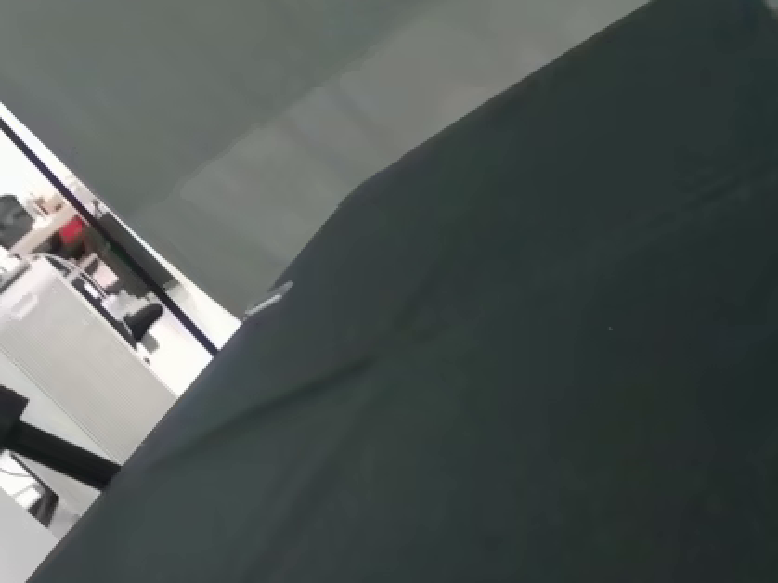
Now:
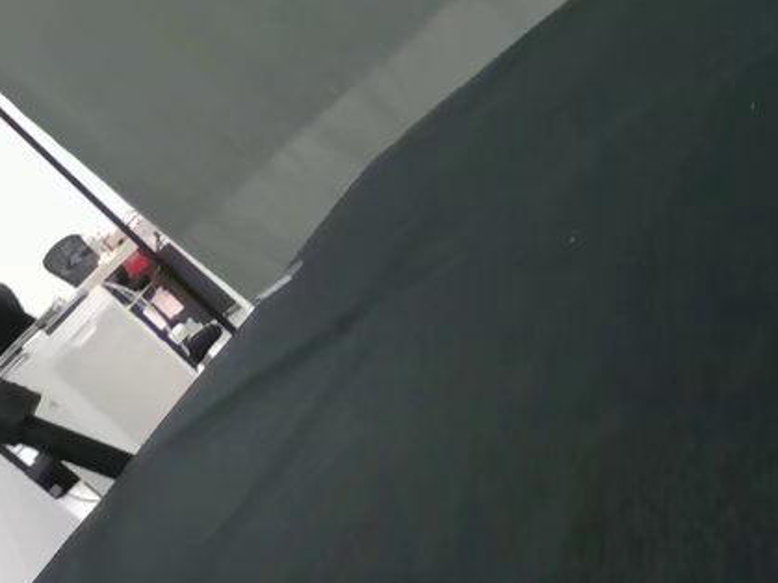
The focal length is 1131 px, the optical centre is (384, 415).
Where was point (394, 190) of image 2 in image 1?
[391, 226]
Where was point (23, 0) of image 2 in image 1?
out of view
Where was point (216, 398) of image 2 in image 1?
[210, 426]
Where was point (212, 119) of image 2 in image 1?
[173, 103]
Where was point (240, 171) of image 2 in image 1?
[197, 157]
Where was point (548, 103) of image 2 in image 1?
[559, 168]
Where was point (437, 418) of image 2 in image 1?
[477, 501]
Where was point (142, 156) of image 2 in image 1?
[97, 133]
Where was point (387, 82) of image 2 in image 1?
[354, 83]
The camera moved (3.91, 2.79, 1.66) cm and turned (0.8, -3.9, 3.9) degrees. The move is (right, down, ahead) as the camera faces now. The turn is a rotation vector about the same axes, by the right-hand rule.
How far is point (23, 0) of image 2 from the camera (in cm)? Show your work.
Match in image 1: out of view, so can't triangulate
Estimated depth ≈ 219.9 cm
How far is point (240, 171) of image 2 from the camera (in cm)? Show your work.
Match in image 1: (197, 157)
Lens distortion: small
With the camera's turn undone = (197, 157) rotated by (-0.8, 3.9, -3.9) degrees = (259, 186)
Parallax in x = 259 - 240 = 19 px
Pixels from centre = 259 - 384 = -125 px
Depth = (focal length × move right - pixels from centre × move ahead) / parallax = (1131 × 3.91 - (-125) × 1.66) / 19 = (4422.21 - (-207.5)) / 19 = 4629.71 / 19 = 243.7 cm
